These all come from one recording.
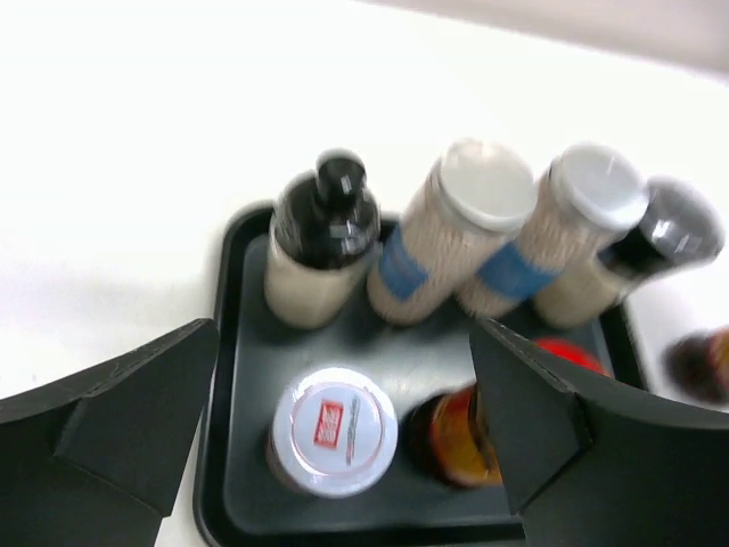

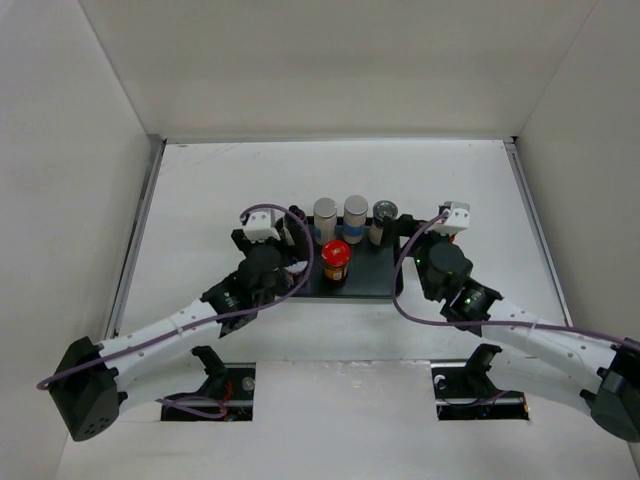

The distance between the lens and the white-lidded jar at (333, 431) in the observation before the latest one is 21.3 centimeters.
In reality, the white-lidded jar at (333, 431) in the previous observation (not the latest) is 6.1 centimeters wide.
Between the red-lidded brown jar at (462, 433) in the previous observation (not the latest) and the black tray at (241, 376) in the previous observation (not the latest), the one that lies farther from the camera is the black tray.
